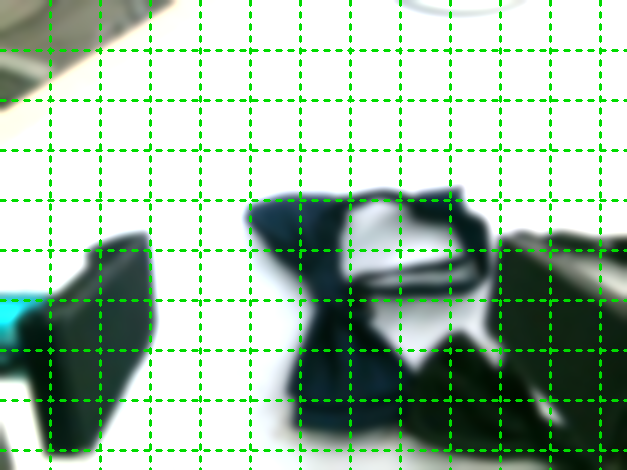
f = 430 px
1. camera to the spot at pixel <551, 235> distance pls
0.209 m
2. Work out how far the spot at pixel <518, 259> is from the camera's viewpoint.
0.094 m
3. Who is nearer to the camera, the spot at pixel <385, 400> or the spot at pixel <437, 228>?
the spot at pixel <385, 400>
